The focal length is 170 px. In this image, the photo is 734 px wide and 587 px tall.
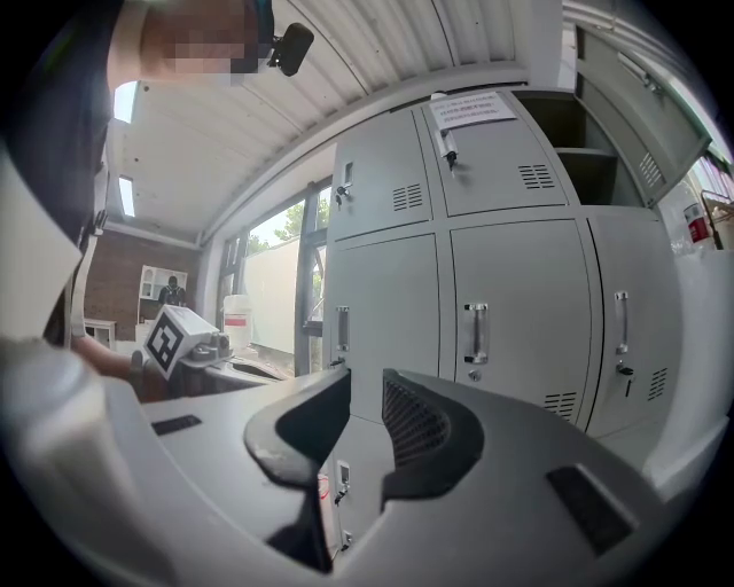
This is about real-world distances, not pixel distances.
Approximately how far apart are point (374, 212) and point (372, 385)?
41.2 centimetres

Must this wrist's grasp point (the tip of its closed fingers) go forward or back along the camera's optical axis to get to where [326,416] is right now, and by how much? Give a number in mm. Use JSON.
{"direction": "back", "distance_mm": 30}

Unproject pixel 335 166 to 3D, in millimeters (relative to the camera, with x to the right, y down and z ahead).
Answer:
(-106, -415, 513)

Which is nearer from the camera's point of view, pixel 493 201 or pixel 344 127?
pixel 493 201

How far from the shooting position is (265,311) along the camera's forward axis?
74.61 inches

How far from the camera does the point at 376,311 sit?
14.89 inches

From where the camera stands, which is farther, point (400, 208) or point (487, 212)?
point (400, 208)

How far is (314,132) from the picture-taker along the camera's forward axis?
1187mm

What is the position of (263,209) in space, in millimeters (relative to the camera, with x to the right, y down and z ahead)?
(-1414, -1094, 2045)

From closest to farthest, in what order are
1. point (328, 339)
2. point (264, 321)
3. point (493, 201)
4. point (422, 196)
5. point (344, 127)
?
1. point (493, 201)
2. point (422, 196)
3. point (328, 339)
4. point (344, 127)
5. point (264, 321)

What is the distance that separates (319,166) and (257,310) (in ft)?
5.958

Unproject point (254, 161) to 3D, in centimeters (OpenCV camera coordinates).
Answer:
(-129.4, -147.4, 151.4)

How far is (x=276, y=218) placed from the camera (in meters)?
2.023

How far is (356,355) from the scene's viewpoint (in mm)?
390

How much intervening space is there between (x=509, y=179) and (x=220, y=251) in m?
4.056

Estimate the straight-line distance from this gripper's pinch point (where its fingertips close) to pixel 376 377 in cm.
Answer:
29.2

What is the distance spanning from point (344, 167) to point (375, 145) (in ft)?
0.393

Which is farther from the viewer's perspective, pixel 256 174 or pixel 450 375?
pixel 256 174

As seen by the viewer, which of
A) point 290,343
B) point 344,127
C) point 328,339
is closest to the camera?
point 328,339

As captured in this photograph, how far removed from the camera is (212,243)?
2.618 metres

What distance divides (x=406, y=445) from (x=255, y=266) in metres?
2.631

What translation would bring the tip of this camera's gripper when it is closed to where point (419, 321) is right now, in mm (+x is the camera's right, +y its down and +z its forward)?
(110, 11, 224)

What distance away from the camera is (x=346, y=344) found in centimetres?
40.6

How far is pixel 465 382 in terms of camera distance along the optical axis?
0.892 ft

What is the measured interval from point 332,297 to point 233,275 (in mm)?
2970

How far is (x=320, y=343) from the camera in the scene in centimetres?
143.7

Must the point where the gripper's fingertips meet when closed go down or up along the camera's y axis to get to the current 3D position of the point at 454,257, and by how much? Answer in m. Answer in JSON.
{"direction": "up", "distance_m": 0.114}
